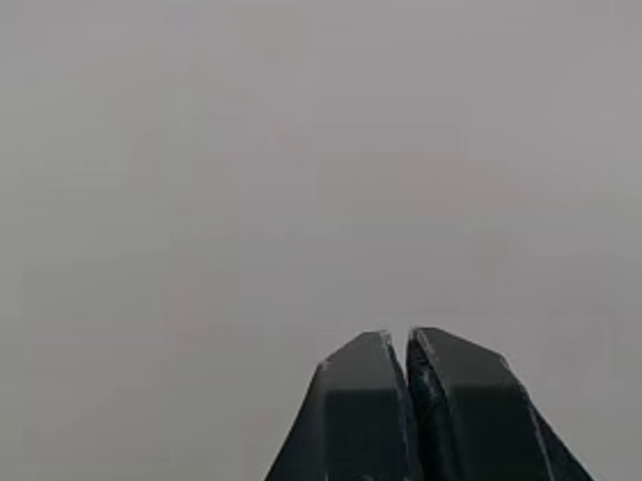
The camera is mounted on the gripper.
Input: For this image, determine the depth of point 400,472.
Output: 6.9 centimeters
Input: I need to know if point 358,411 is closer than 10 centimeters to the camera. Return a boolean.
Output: True
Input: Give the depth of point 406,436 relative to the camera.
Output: 7.3 centimeters
